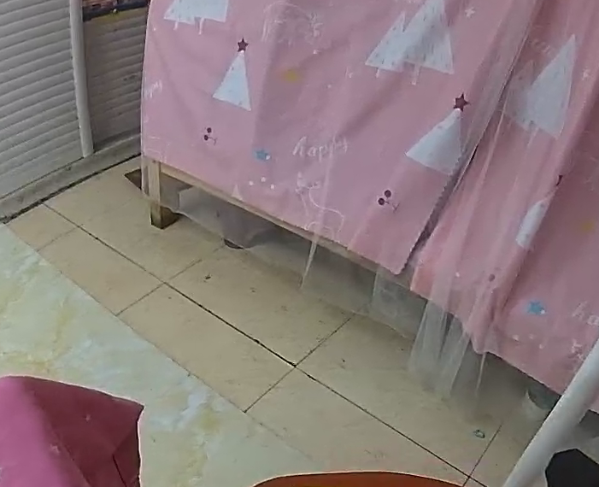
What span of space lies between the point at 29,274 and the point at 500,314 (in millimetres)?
1390

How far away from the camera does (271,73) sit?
4.101ft

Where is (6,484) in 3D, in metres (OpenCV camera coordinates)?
(-0.150, 0.106, 0.211)

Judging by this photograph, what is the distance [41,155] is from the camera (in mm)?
1852

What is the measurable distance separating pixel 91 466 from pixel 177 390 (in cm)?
90.2

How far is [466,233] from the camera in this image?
1.068 metres

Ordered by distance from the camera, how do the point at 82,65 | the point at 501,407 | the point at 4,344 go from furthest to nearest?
the point at 82,65, the point at 4,344, the point at 501,407

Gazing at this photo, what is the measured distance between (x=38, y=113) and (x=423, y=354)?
5.248ft

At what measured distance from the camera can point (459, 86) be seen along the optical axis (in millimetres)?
1021

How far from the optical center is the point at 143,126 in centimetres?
155.9

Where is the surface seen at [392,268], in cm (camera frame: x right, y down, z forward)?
(21.0, 5.5, 117.9)

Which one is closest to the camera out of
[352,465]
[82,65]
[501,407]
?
[352,465]

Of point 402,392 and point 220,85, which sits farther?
point 220,85

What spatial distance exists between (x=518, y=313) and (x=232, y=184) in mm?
807

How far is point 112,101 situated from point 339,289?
1354 millimetres

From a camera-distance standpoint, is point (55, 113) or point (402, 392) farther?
point (55, 113)

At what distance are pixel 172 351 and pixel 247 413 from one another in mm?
281

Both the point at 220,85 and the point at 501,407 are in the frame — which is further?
the point at 220,85

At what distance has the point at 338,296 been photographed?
136.2 cm

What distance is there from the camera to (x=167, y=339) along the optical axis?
52.65 inches

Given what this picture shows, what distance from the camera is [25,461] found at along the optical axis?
223 mm

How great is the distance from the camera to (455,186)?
1077 mm

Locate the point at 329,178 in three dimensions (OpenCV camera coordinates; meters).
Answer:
(0.068, -0.157, 1.247)
